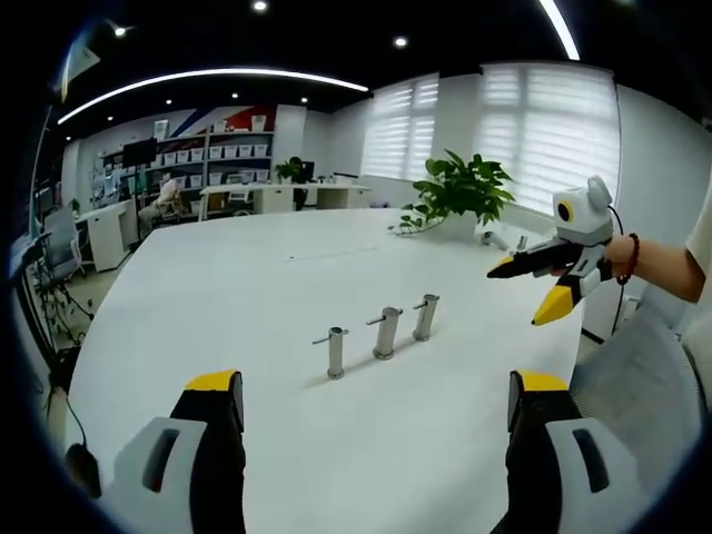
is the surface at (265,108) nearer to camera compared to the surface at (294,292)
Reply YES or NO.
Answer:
NO
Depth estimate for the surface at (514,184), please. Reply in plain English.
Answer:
205cm or so.
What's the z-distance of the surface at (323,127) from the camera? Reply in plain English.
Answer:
485cm or so.
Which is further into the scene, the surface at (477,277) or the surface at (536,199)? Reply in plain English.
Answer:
The surface at (536,199) is further away.
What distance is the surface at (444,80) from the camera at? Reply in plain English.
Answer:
I'd say 239cm.
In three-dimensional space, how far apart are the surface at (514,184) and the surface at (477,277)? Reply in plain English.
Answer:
That's roughly 217cm.
